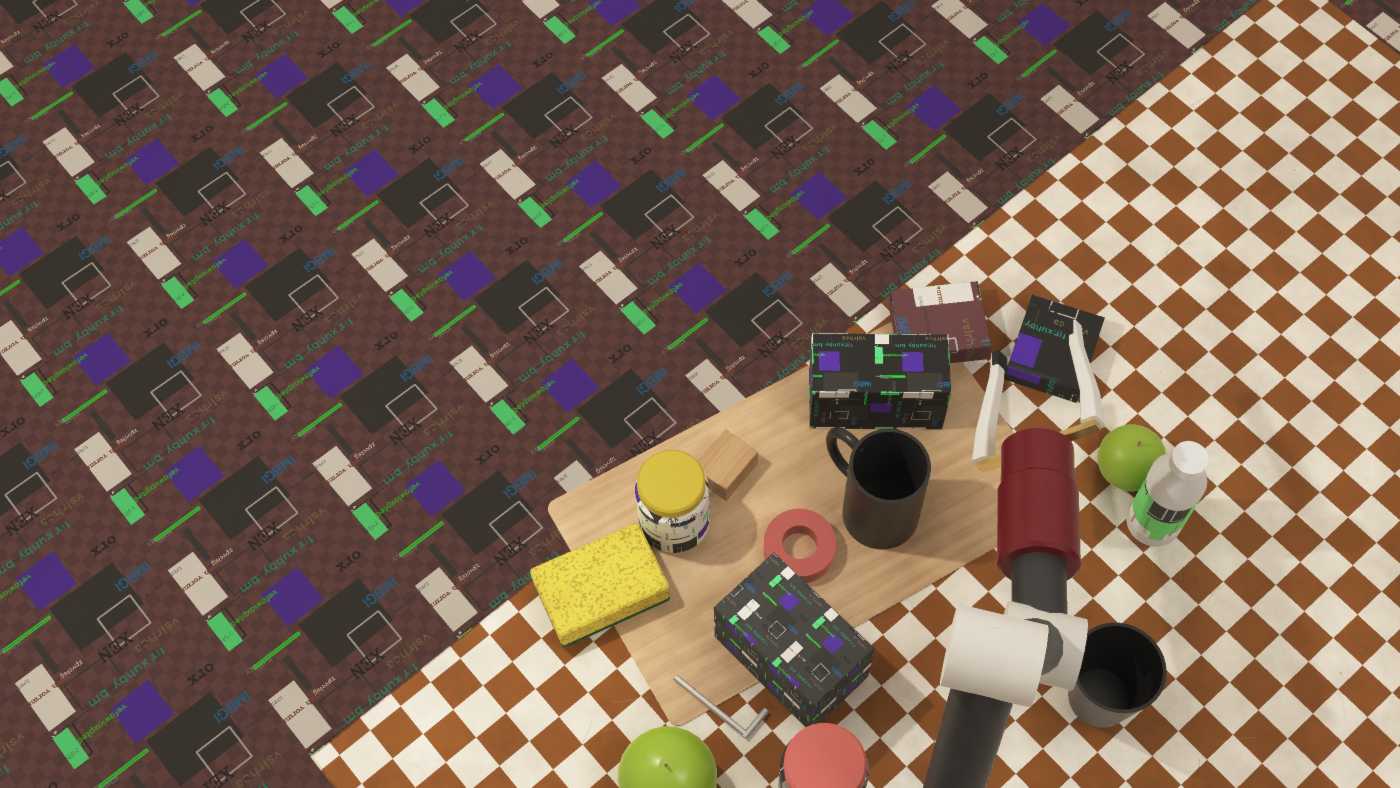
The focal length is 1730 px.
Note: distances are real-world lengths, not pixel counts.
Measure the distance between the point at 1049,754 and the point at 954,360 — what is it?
378 mm

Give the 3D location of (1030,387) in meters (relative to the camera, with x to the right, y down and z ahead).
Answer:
(0.310, -0.006, 1.628)

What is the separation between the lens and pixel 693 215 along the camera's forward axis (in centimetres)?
273.7

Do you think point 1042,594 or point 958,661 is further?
point 1042,594

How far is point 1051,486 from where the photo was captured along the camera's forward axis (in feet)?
4.432

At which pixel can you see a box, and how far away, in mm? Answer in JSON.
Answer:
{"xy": [1050, 348], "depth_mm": 1618}

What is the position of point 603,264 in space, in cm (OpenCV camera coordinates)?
(-15.0, -20.2, 270.0)

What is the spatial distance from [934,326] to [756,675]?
0.374m

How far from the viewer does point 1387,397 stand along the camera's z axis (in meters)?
1.619

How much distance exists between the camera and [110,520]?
2.527 m

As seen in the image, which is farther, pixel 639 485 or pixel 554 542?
pixel 554 542

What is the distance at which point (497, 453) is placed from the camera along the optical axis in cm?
256.2

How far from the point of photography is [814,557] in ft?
5.045

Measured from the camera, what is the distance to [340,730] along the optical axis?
2382 mm

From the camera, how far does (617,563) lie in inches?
59.90

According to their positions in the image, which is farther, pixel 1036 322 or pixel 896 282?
pixel 896 282

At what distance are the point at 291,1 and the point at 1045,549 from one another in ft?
6.678

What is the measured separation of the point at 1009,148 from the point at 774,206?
1.289 feet
